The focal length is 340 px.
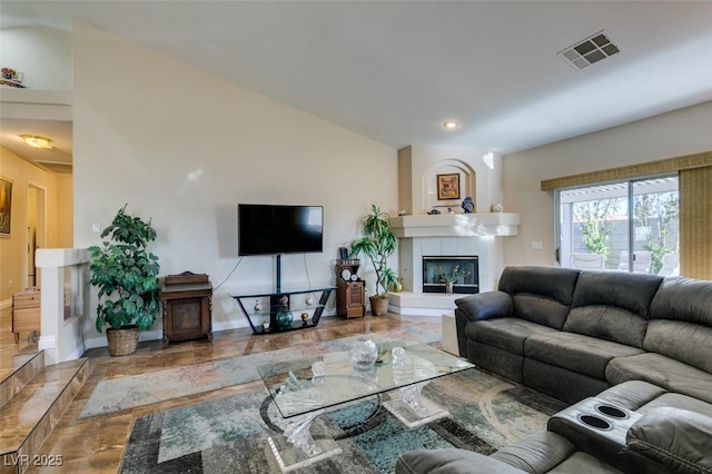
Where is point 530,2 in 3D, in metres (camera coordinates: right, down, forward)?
(1.39, -1.87, 2.68)

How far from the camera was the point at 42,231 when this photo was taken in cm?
634

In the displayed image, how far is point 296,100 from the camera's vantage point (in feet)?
16.2

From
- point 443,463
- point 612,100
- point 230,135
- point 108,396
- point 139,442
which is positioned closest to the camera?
point 443,463

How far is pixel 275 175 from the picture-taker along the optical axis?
5.01 m

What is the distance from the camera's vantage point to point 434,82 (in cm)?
396

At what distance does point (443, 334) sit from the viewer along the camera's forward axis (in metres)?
3.79

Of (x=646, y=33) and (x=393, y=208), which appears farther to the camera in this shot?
(x=393, y=208)

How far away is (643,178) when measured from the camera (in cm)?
431

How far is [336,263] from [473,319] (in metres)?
2.58

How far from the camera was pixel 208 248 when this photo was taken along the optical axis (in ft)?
15.0

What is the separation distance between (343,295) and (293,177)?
6.47ft

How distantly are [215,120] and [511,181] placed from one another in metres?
4.88

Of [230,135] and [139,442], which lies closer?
[139,442]

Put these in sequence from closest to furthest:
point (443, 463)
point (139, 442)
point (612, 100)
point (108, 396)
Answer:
1. point (443, 463)
2. point (139, 442)
3. point (108, 396)
4. point (612, 100)

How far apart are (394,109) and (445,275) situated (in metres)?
2.83

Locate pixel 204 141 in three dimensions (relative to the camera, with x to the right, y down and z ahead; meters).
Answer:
(-2.06, -1.29, 4.56)

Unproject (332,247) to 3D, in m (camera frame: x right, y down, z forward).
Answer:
(-0.39, 0.17, 5.43)

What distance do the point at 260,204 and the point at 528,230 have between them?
4.37m

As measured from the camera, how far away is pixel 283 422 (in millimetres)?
2309

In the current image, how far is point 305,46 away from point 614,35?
2.92m

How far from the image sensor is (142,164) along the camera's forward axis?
4227mm
